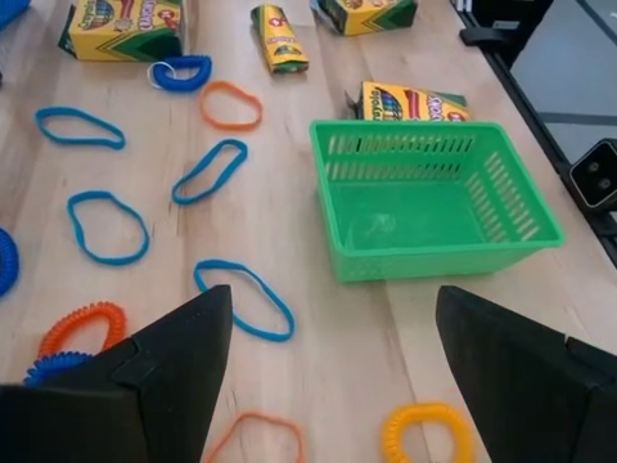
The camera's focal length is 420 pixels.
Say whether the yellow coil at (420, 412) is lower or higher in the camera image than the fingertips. lower
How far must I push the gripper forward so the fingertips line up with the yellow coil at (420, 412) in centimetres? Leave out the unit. 9.7
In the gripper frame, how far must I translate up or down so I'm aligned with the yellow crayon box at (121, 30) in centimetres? 10.3 up
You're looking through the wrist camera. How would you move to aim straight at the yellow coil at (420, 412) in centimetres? 6.1 to the right / 12.6 down
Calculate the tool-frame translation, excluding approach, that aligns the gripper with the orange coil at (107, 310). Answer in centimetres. 12.9 to the left / 7.5 down
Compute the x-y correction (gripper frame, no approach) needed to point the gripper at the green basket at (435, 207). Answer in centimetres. 9.8 to the right / 3.9 down
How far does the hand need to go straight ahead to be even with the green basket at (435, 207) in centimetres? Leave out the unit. 22.8
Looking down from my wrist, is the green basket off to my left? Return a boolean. false
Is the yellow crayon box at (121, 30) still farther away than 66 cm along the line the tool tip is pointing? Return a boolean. false
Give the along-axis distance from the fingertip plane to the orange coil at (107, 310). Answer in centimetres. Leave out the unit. 12.6
